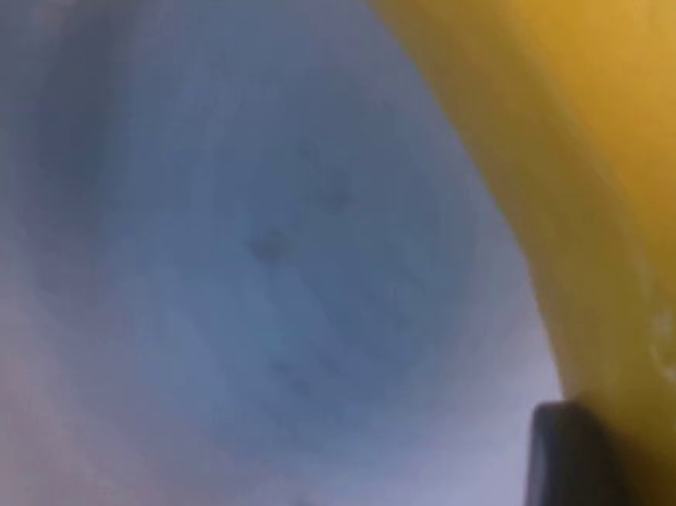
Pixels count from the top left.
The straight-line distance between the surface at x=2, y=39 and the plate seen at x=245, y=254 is 2.3 in.
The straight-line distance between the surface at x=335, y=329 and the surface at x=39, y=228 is 2.3 in.
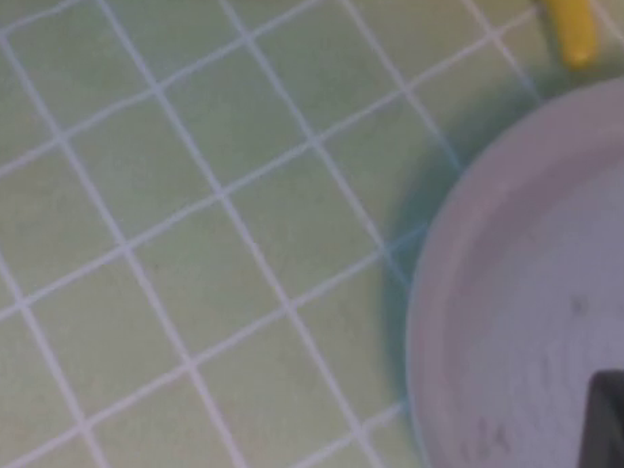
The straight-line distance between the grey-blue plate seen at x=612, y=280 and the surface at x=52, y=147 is 8.5 in.
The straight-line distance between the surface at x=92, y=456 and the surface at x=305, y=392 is 3.0 in.
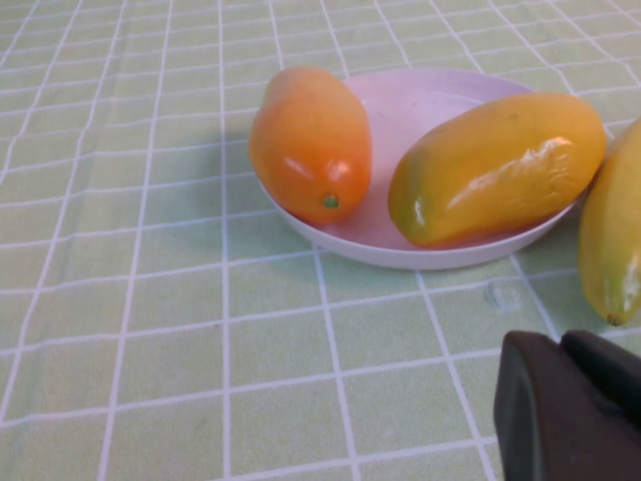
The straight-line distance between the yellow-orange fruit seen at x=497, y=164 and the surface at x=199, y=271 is 6.1 in.
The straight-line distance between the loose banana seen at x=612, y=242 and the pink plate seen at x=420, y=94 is 7.7 in.
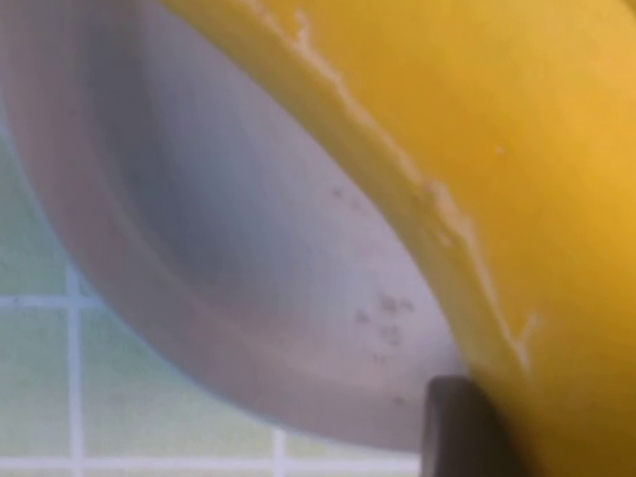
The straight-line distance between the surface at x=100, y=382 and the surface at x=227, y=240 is 1.9 in.
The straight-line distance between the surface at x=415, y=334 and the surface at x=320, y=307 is 0.9 in.
